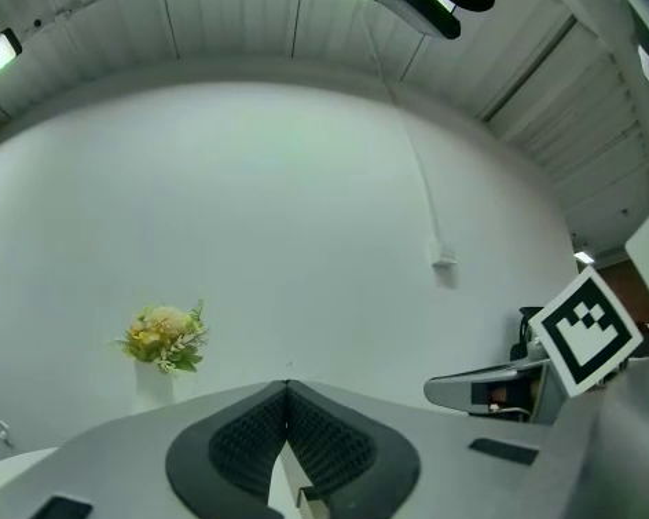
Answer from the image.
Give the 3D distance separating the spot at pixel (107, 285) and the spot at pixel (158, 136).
Close to 623 mm.
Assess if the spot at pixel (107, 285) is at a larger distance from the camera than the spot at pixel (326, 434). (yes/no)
Yes.
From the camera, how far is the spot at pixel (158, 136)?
Close to 620 mm.
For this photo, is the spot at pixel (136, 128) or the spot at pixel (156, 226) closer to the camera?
The spot at pixel (156, 226) is closest.
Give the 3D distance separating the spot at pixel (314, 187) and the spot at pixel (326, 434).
Around 697 mm, point to point.
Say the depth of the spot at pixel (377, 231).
Depth: 697 mm.
